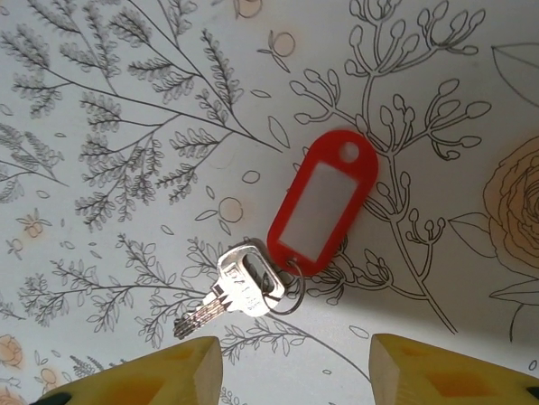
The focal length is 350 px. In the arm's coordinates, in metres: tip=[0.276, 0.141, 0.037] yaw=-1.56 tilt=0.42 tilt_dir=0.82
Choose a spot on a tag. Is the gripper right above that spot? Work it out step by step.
Tag: pixel (326, 204)
Going straight down, the gripper lands at: (318, 311)
Gap right in the picture ~ 0.003 m
Gap up in the picture ~ 0.037 m
Picture right, in the arm's axes = (cos(yaw), sin(yaw)) = (cos(-1.56), sin(-1.56)) = (0.011, -1.000)
Picture up, in the arm's axes = (-sin(yaw), cos(yaw)) = (1.000, 0.011)
Move = gap right * picture right + gap up * picture up = 0.003 * (0.011, -1.000) + 0.037 * (1.000, 0.011) = (0.037, -0.003) m
Goal = tip + move = (0.276, 0.141) + (0.037, -0.003) = (0.313, 0.138) m
Length of the move = sqrt(0.037**2 + (-0.003)**2) = 0.037 m
Lined up (within 0.02 m)? 0.037 >= 0.02, so no
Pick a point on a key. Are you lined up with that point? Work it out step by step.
Key: pixel (237, 291)
Going straight down, the gripper lands at: (318, 311)
Gap right in the picture ~ -0.029 m
Gap up in the picture ~ 0.005 m
Picture right, in the arm's axes = (cos(yaw), sin(yaw)) = (cos(-1.56), sin(-1.56)) = (0.011, -1.000)
Picture up, in the arm's axes = (-sin(yaw), cos(yaw)) = (1.000, 0.011)
Move = gap right * picture right + gap up * picture up = -0.029 * (0.011, -1.000) + 0.005 * (1.000, 0.011) = (0.005, 0.029) m
Goal = tip + move = (0.276, 0.141) + (0.005, 0.029) = (0.281, 0.170) m
Length of the move = sqrt(0.005**2 + 0.029**2) = 0.029 m
Lined up (within 0.02 m)? 0.029 >= 0.02, so no
